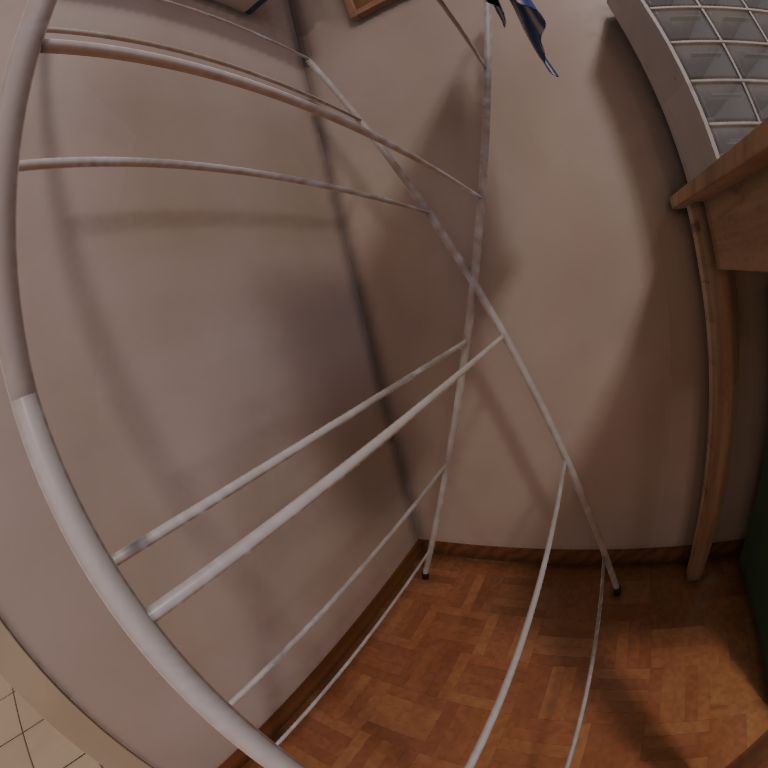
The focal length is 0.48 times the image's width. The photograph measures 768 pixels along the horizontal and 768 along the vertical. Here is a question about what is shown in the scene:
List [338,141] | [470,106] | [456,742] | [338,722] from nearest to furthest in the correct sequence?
[456,742], [338,722], [470,106], [338,141]

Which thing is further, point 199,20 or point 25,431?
point 199,20

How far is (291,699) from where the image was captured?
501mm

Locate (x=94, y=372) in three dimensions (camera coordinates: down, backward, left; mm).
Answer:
(-14, -344, 347)

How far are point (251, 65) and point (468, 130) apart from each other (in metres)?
0.498

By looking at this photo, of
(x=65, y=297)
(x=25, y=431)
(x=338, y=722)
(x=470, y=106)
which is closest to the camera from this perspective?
(x=25, y=431)

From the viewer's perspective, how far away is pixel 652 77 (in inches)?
13.42

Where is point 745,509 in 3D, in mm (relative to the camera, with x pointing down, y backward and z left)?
(273, -484, -787)

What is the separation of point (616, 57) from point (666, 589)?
3.543 ft

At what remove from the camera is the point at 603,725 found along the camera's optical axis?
0.327 m

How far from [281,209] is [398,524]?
60.2 centimetres

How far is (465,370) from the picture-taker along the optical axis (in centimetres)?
39.8

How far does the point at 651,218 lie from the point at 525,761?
0.925m

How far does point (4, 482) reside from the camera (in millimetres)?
230

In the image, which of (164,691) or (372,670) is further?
(372,670)

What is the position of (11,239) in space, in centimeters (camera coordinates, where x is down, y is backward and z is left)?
(-5.2, -7.5, 13.5)

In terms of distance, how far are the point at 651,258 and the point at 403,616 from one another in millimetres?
906

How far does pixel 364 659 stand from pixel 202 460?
54.9 centimetres

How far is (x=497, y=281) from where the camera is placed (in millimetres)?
661

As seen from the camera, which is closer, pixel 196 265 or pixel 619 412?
pixel 196 265

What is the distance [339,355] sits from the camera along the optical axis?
0.749 meters

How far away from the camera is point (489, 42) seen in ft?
1.362

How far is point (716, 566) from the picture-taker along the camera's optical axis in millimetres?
513
